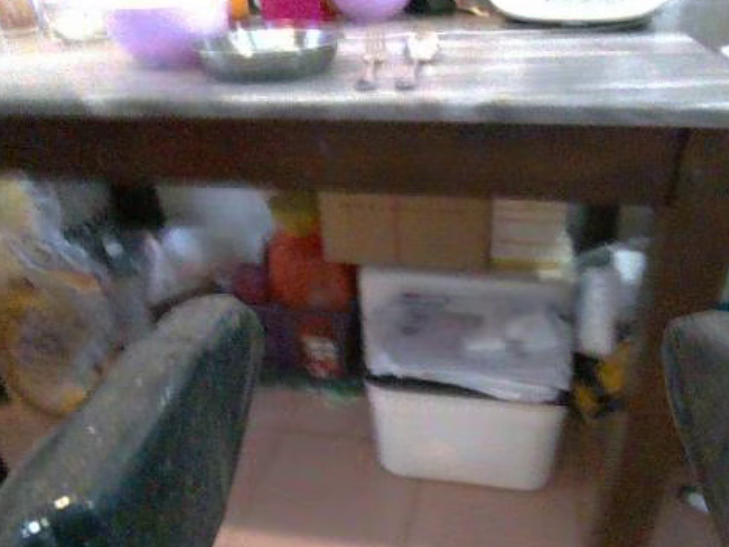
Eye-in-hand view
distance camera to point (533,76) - 23.1 in
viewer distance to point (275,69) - 24.5 in
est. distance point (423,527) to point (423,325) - 12.5 in
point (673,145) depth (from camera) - 20.6 in
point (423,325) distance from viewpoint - 39.9 in
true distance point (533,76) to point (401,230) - 21.0 in
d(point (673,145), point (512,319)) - 20.1 in
